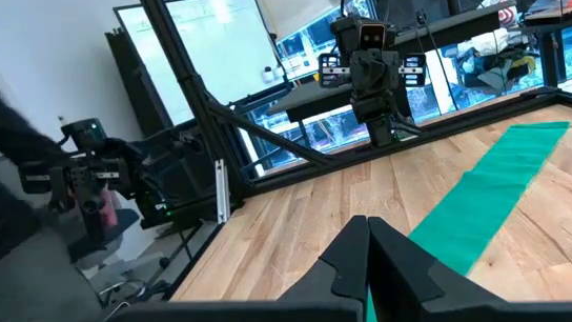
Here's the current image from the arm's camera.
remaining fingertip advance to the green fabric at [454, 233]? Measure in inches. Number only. 10.4
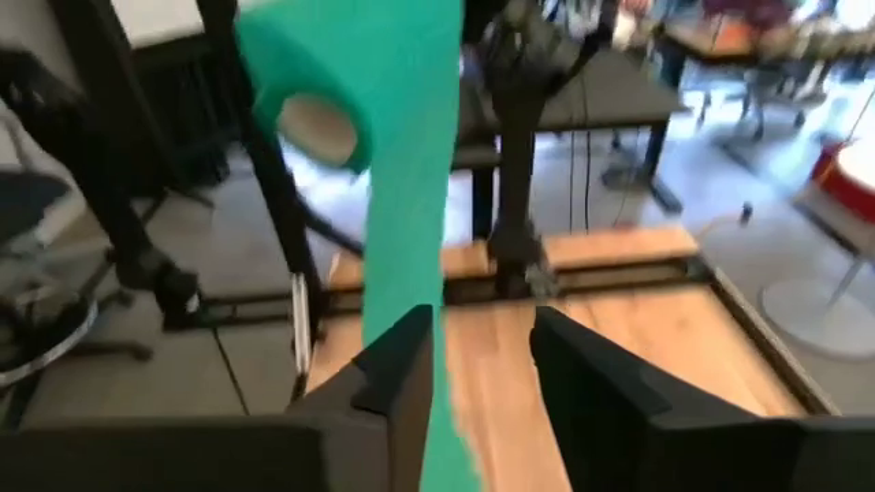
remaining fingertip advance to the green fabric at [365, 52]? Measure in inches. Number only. 1.3
